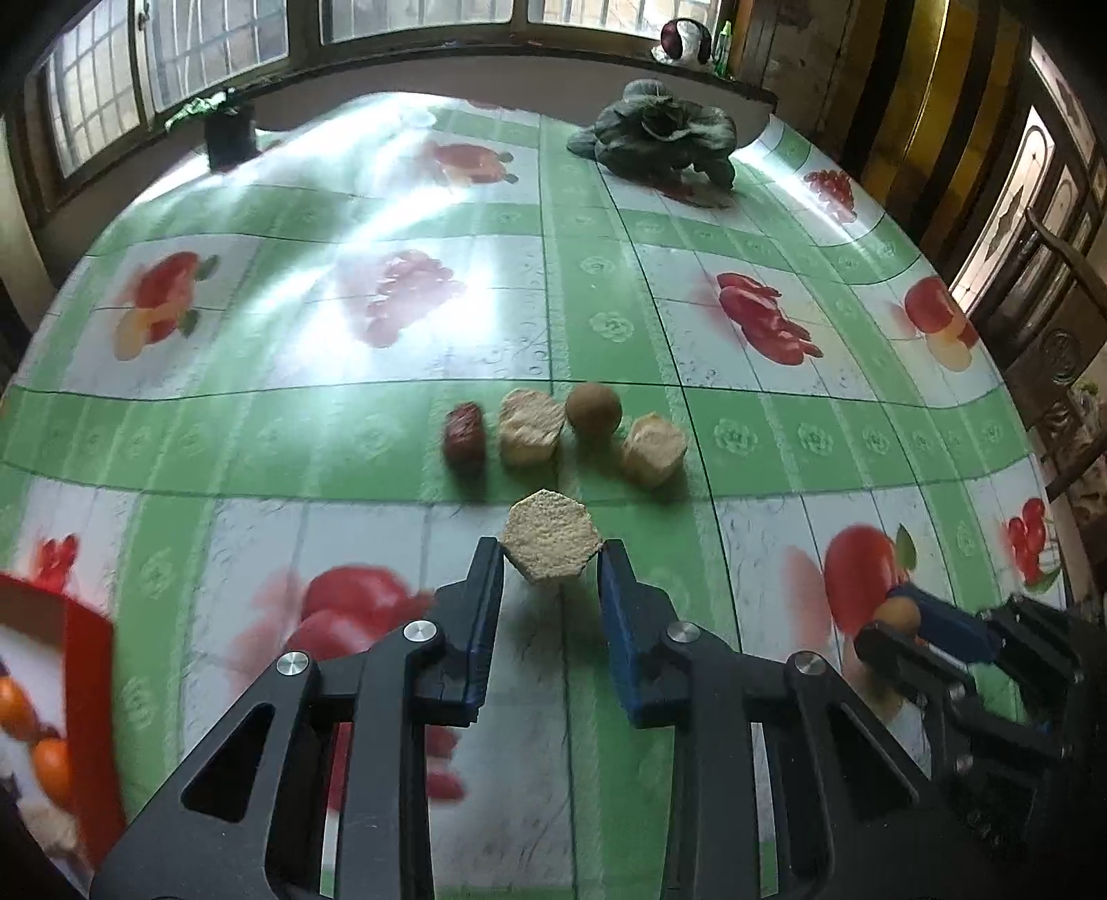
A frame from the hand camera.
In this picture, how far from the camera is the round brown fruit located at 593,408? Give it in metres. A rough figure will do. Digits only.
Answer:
0.16
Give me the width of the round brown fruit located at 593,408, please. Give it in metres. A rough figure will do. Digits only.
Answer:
0.02
